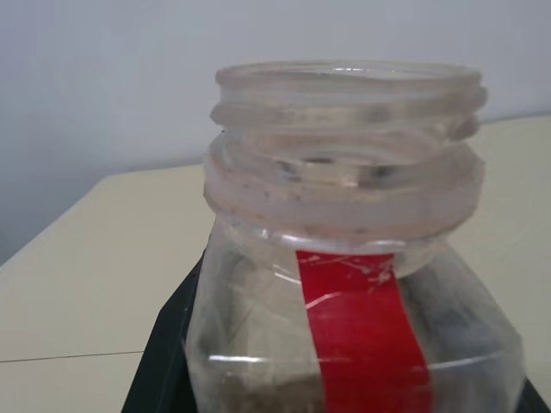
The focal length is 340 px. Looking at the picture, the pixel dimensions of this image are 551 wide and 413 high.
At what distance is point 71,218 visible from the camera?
453mm

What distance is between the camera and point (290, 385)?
0.072m

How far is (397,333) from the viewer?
0.253 feet

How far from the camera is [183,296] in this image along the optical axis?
0.077 metres

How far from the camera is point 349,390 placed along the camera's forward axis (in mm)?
71

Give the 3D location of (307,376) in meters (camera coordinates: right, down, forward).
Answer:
(0.007, 0.037, 0.073)

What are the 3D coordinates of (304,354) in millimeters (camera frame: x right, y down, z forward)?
(7, 36, 83)

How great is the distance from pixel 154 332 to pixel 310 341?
0.040 metres

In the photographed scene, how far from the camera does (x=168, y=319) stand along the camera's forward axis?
71mm

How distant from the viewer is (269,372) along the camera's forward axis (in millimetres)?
73

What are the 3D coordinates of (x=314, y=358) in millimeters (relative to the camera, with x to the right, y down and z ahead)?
(9, 36, 80)

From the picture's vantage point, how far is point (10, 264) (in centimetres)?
37.2

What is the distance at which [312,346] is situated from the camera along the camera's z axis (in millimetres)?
86
